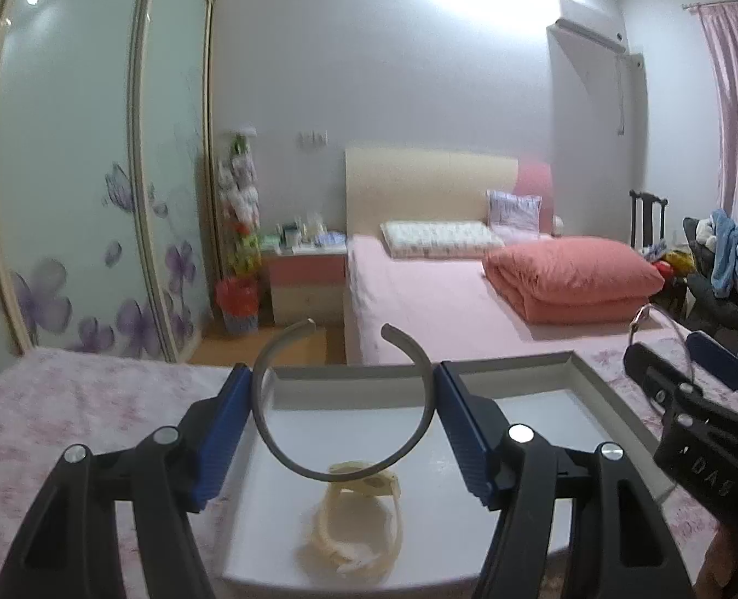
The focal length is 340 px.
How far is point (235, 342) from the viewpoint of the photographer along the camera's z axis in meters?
1.77

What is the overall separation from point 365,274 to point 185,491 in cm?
146.9

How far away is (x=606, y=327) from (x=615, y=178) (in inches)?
76.60

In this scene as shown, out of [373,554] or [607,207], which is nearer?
[373,554]

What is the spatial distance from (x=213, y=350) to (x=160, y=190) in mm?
895

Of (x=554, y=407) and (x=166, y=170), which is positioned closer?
(x=554, y=407)

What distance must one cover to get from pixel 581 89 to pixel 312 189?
7.421ft

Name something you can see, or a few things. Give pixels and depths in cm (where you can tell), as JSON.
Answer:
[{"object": "cream beaded bracelet", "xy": [353, 524]}, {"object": "folded coral quilt", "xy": [572, 279], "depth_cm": 101.6}, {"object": "grey open cuff bracelet", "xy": [290, 463]}, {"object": "pink bed", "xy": [428, 300], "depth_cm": 128.2}, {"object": "floral sliding wardrobe", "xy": [71, 176], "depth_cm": 70.3}, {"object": "white tray", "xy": [603, 393], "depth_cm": 26.6}]

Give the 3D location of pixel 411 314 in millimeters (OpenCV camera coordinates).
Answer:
(151, 54, 1175)

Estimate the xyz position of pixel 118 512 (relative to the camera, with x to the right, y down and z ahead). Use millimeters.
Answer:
(-179, 162, 157)

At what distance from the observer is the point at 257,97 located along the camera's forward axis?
175.9 centimetres

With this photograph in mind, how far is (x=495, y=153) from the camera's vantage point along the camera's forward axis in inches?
79.64

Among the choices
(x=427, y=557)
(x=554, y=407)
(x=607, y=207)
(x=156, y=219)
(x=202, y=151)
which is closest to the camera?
(x=427, y=557)

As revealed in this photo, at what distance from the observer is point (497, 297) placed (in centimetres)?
131.9

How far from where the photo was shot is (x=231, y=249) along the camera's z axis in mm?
1974

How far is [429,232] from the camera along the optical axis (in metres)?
1.87

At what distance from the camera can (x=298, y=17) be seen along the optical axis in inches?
61.59

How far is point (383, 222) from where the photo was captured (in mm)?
2067
